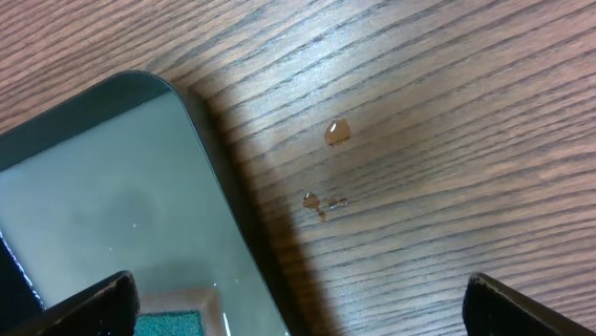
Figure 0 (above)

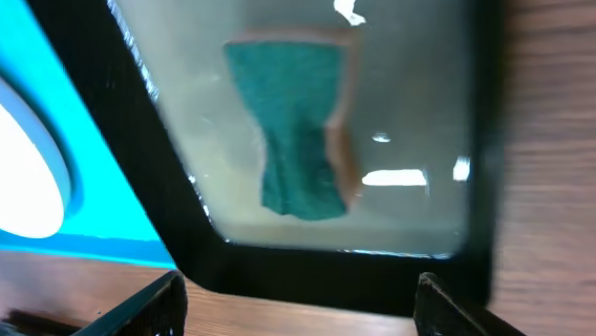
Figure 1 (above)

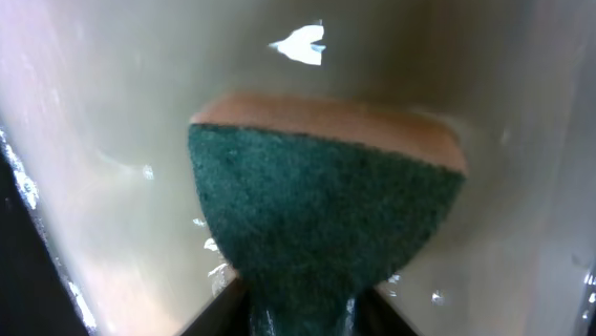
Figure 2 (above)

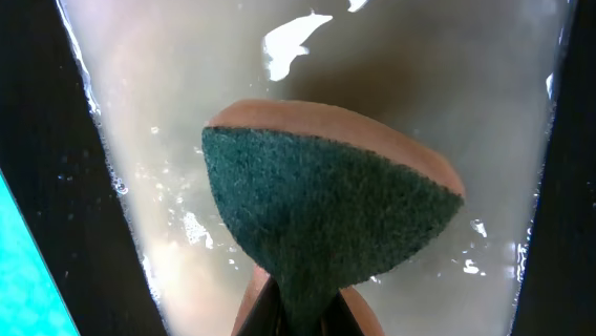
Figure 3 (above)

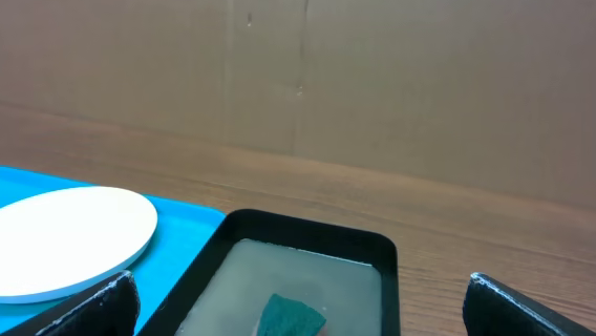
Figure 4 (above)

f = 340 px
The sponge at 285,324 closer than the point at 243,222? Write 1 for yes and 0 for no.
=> 1
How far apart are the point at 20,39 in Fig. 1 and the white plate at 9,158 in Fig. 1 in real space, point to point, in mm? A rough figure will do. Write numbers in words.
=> one hundred twenty millimetres
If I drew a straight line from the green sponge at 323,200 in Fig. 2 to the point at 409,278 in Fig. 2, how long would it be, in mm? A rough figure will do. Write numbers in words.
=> fifty-one millimetres
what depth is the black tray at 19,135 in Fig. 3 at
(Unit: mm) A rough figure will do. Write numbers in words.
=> one hundred fourteen millimetres
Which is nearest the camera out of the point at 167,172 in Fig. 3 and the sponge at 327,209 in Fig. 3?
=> the sponge at 327,209 in Fig. 3
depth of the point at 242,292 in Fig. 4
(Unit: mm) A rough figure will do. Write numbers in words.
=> three hundred thirty-three millimetres
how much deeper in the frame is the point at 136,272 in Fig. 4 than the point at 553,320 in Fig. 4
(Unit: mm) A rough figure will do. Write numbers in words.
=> two hundred eighty-one millimetres
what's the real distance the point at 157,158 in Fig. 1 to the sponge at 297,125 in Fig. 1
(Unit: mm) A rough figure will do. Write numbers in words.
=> ninety-three millimetres
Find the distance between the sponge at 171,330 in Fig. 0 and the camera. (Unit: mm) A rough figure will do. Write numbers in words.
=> one hundred ninety-four millimetres
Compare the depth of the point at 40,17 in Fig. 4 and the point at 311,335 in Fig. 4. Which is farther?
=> the point at 40,17 in Fig. 4
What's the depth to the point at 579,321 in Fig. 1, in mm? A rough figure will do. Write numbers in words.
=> two hundred one millimetres
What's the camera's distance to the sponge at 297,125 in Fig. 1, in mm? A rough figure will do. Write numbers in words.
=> one hundred eighty-two millimetres
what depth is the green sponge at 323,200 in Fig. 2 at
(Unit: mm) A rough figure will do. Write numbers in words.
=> sixty-nine millimetres
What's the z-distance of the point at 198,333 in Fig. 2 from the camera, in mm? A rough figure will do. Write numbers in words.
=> sixty-one millimetres
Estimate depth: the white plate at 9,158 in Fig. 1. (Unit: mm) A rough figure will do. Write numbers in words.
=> two hundred eighty-three millimetres
